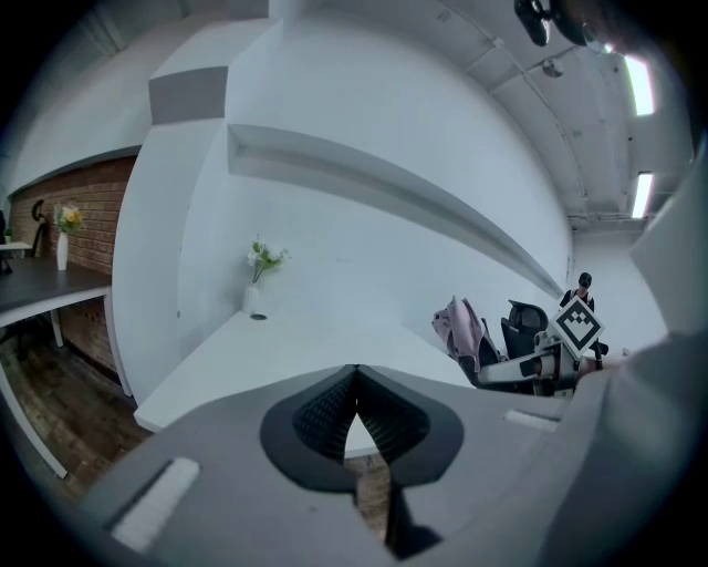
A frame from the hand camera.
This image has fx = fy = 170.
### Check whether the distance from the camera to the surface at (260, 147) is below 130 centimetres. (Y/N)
Y

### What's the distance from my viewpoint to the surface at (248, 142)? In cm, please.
The camera is 51.7 centimetres from the surface at (248, 142).

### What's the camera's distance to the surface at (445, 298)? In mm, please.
It's 942 millimetres away.

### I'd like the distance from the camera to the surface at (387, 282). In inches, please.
32.1 inches, roughly.

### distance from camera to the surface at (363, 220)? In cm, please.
Close to 74.0 centimetres.

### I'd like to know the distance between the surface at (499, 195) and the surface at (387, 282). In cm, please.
Just about 97.7 centimetres.

